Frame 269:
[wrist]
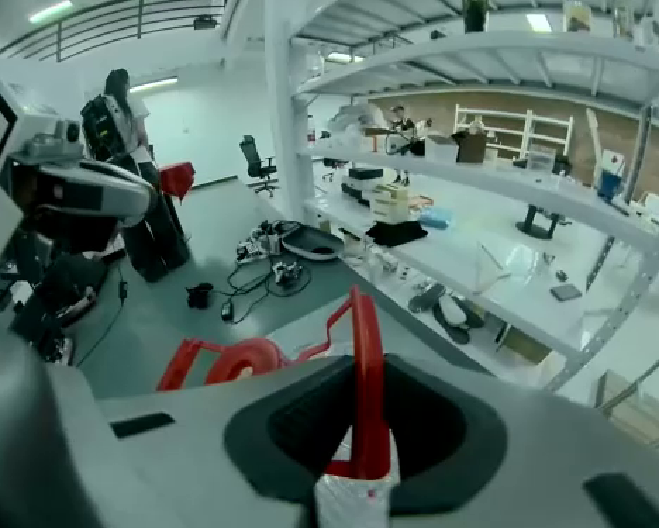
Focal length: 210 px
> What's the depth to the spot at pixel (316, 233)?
The camera is separated from the spot at pixel (316, 233) by 1.64 m.
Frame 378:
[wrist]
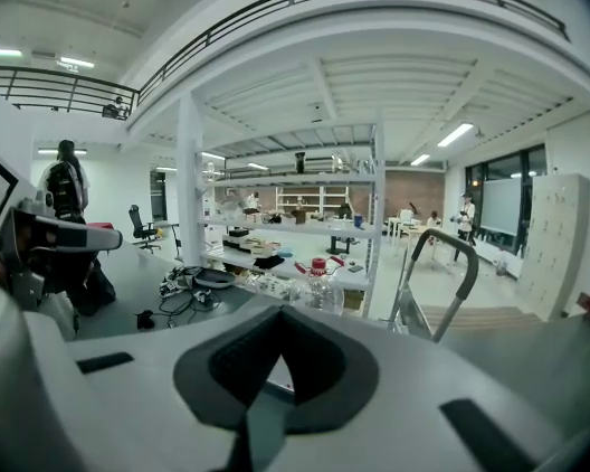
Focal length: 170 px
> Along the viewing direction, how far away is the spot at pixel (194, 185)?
Relative to the camera, the spot at pixel (194, 185) sits at a depth of 1.77 m.
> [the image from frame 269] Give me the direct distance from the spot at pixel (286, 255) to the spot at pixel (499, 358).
Measured point to point, the spot at pixel (286, 255) and the spot at pixel (499, 358) are 1.50 m apart.
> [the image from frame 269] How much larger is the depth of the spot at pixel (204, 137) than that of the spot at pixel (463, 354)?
Compared with the spot at pixel (463, 354), the spot at pixel (204, 137) is farther from the lens by 3.24 m.
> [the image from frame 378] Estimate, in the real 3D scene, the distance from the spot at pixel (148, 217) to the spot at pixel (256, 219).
The distance of the spot at pixel (148, 217) from the spot at pixel (256, 219) is about 4.74 m.
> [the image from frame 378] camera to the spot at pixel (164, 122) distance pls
The range from the camera to the spot at pixel (164, 122) is 2.00 m.
